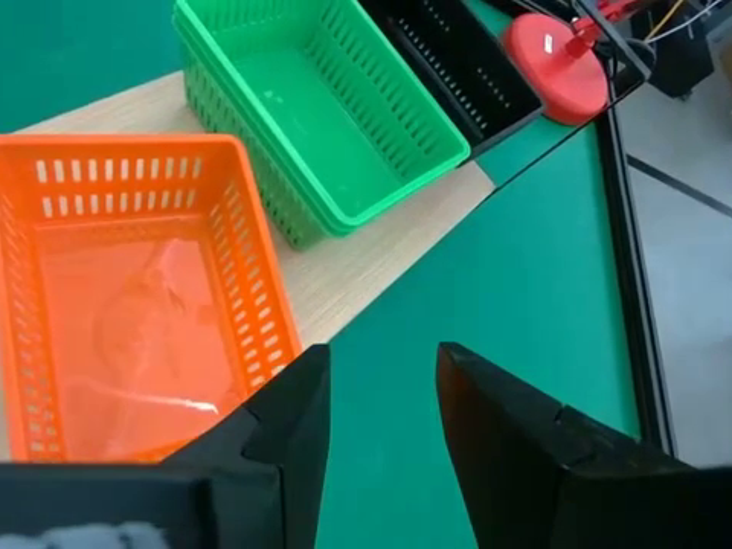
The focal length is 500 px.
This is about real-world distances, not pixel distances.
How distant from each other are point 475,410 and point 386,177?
28.6 cm

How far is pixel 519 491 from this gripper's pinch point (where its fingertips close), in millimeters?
45

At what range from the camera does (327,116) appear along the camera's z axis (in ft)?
1.163

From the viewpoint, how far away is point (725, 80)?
320.5 centimetres

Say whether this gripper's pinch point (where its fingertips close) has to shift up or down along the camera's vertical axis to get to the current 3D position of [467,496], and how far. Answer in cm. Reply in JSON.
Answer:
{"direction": "down", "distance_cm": 2.1}

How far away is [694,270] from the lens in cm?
221.8

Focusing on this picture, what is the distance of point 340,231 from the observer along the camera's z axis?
0.829 ft

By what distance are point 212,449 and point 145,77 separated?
0.356 metres

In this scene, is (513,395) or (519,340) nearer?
(513,395)

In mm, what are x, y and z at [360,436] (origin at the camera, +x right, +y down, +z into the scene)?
(-4, 105, 317)

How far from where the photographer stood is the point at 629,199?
0.547 m

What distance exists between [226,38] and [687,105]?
3205 mm

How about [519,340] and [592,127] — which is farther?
[592,127]

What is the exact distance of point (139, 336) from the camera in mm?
239

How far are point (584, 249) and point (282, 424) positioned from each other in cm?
49.3

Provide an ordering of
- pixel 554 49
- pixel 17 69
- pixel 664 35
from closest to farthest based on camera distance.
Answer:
pixel 17 69 → pixel 554 49 → pixel 664 35

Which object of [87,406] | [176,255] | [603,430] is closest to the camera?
[603,430]

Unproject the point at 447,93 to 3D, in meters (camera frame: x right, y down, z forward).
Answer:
(0.061, -0.136, 0.376)

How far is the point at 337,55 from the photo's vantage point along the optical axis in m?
0.351

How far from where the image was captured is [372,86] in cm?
34.0

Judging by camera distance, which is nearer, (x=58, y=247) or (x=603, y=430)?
(x=603, y=430)

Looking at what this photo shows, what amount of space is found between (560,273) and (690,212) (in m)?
2.351

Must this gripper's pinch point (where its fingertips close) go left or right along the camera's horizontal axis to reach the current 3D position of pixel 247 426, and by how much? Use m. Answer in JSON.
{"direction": "left", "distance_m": 0.020}

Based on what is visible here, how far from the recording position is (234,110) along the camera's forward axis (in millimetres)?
259

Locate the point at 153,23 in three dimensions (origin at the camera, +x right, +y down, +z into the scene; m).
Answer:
(-0.162, -0.191, 0.364)

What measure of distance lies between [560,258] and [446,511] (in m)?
0.265

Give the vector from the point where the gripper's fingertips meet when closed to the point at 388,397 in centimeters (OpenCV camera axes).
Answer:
(1.1, 6.4, 22.8)
